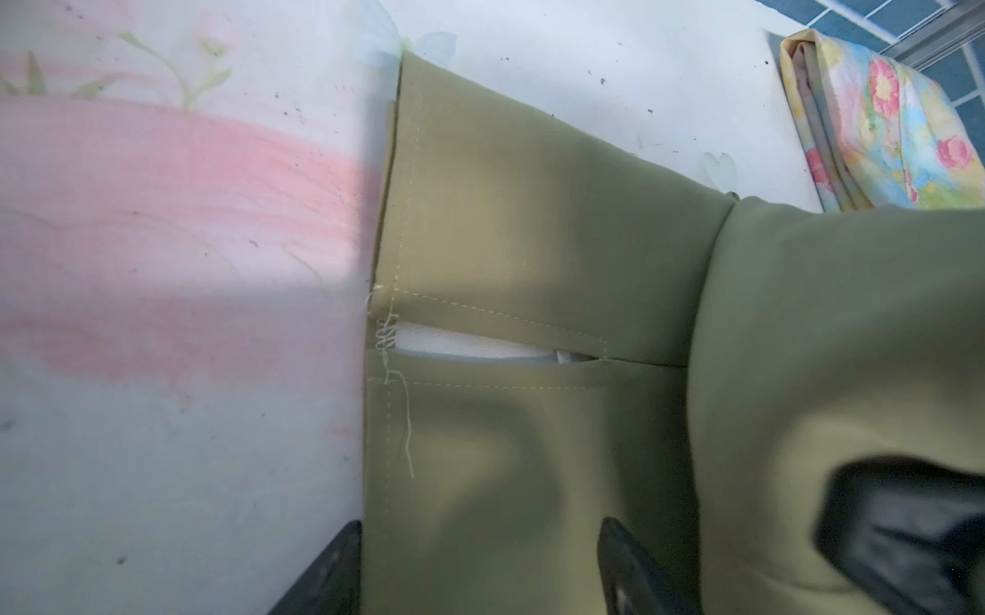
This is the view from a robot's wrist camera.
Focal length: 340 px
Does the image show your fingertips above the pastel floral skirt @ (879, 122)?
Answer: no
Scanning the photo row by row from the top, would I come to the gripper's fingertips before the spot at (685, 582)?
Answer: yes
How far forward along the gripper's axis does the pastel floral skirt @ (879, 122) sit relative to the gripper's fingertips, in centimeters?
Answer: 25.2
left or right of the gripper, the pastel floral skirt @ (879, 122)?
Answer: right
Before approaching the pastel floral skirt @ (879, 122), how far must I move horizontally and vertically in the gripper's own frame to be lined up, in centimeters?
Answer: 32.1 to the right; 10.6 up
